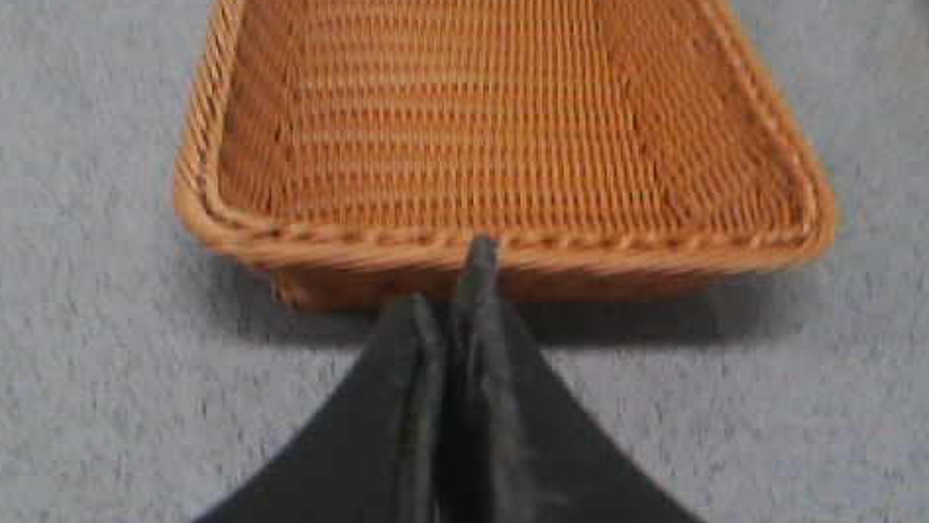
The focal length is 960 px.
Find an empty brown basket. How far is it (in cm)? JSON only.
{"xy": [497, 75], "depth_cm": 49.7}
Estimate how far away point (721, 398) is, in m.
0.369
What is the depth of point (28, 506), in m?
0.313
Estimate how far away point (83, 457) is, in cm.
32.8
